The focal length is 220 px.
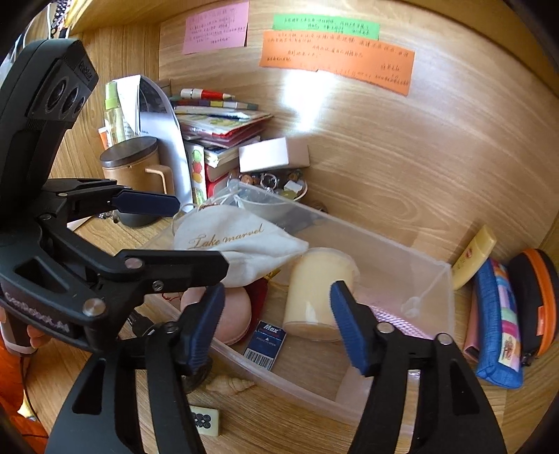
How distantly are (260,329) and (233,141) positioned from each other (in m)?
0.216

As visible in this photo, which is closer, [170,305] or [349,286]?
[170,305]

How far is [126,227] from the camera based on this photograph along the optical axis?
0.282m

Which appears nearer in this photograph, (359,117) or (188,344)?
(188,344)

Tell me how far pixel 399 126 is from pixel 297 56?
0.167 meters

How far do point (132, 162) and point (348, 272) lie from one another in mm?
274

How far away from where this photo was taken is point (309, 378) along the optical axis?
160 mm

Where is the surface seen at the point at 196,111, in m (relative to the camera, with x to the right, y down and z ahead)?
(-0.113, -0.173, 0.260)

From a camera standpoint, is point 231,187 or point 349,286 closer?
point 349,286

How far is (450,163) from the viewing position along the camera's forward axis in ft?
0.664

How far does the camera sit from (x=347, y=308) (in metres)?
0.088

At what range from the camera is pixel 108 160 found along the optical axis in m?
0.206

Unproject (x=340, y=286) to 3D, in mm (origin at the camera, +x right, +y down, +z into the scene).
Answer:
(33, 28, 106)

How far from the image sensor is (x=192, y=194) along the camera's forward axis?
0.299 meters

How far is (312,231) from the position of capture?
232mm

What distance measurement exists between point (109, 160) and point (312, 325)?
0.296m

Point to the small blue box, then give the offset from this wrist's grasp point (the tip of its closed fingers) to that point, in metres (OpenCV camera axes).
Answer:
(265, 344), offset (-0.010, 0.062, 0.044)

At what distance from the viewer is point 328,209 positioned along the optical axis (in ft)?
1.097
